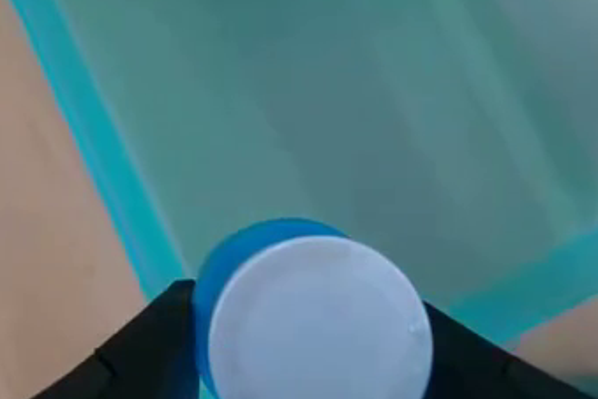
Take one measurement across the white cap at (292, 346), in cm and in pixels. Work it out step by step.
Physical size ≈ 2.5 cm
Endpoints: (209, 346), (431, 346)
Size in the image = 431 - 209 = 222 px
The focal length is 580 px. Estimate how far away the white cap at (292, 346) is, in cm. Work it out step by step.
Depth = focal length · physical size / size in the image = 580 · 2.5 / 222 = 6.5 cm
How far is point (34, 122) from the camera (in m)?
0.242
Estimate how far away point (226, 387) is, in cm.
6.3
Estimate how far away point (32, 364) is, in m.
0.227
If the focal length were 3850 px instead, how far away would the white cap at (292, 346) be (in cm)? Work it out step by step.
Depth = focal length · physical size / size in the image = 3850 · 2.5 / 222 = 43.4 cm
